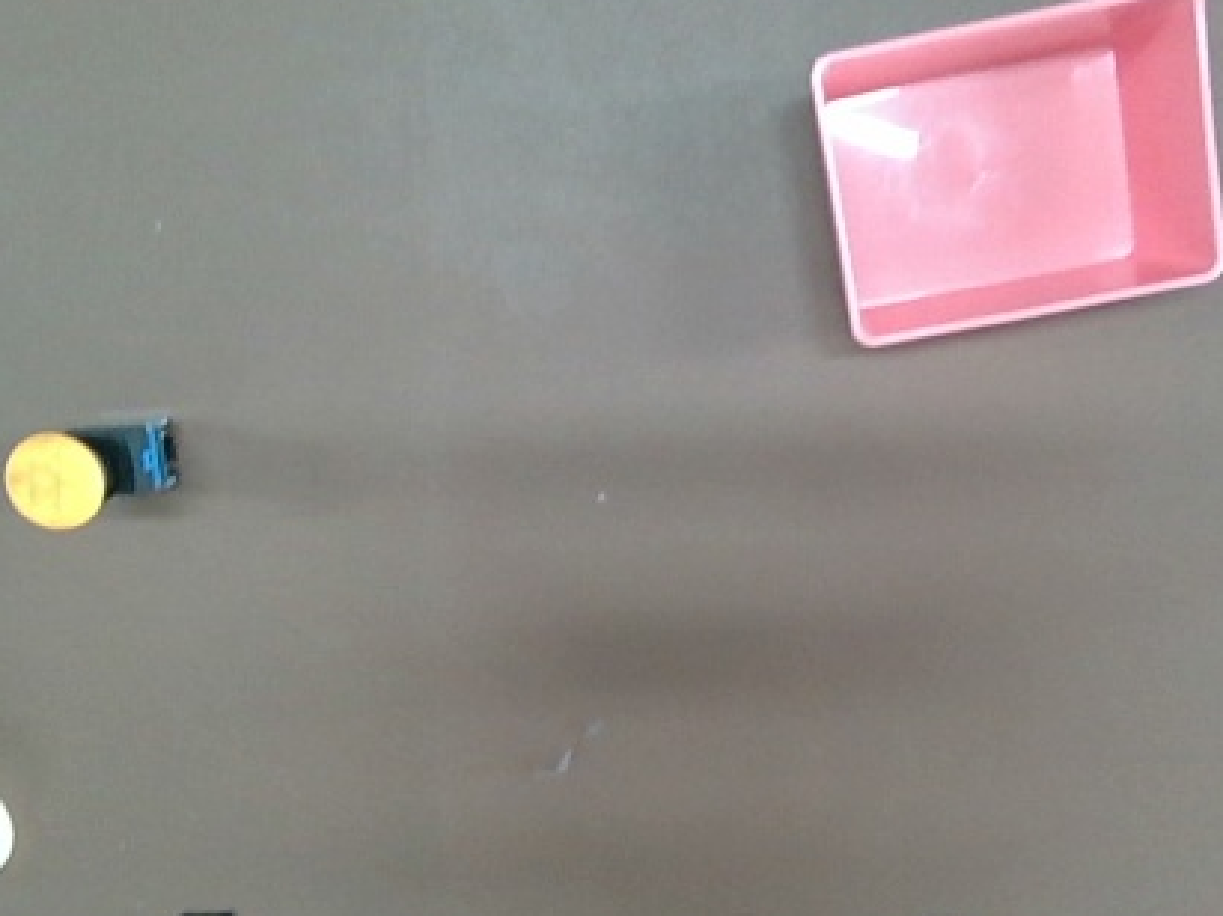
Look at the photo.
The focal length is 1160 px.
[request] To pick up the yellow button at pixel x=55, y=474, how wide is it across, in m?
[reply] 0.041 m.
